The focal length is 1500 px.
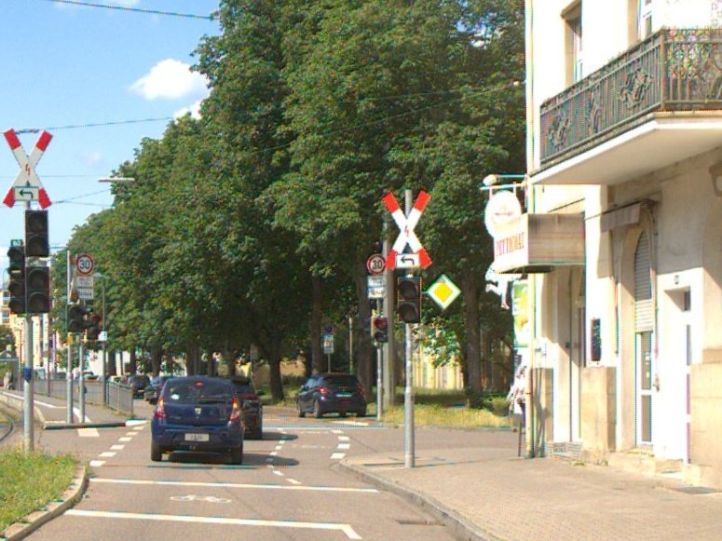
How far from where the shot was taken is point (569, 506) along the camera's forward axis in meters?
17.4

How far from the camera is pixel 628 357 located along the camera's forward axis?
23.4m

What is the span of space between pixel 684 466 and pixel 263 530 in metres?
7.61

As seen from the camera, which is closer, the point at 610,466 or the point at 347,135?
the point at 610,466

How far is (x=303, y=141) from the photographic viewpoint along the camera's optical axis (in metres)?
46.3

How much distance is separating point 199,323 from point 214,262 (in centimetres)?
890

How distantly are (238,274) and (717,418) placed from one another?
4955 cm

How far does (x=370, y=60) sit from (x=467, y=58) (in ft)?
9.50

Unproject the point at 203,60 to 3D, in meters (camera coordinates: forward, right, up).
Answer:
(59.06, -6.18, 7.80)

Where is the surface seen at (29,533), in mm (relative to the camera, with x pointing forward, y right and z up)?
(13464, -3031, -2290)

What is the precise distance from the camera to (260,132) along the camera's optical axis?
54973 millimetres

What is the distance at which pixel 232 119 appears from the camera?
183ft

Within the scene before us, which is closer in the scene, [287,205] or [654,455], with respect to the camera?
[654,455]

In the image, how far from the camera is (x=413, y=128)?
4539 cm

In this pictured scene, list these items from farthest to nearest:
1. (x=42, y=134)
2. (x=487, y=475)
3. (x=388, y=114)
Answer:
(x=388, y=114), (x=42, y=134), (x=487, y=475)

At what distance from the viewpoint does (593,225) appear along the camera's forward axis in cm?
2452

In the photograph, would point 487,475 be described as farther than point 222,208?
No

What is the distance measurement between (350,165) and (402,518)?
98.3ft

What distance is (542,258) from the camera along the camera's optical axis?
2469cm

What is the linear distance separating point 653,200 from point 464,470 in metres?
4.89

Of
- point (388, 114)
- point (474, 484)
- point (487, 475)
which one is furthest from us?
point (388, 114)

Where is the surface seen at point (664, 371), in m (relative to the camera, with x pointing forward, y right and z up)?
(21.66, 4.24, -1.36)

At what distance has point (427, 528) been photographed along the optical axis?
16231mm
